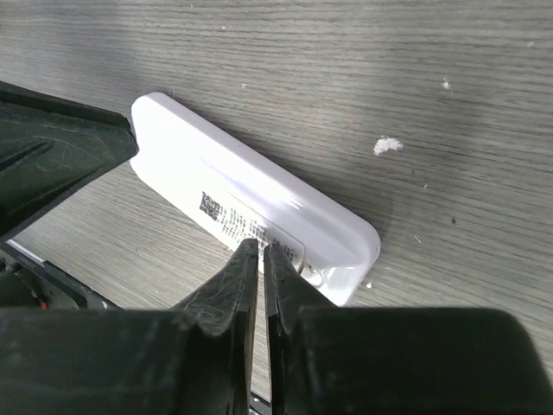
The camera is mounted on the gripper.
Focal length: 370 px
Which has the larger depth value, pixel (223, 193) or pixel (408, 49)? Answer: Pixel (223, 193)
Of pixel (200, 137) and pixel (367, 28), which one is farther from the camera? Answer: Pixel (200, 137)
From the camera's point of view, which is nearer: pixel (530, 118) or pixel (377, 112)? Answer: Pixel (530, 118)
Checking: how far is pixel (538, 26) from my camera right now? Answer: About 0.098 m
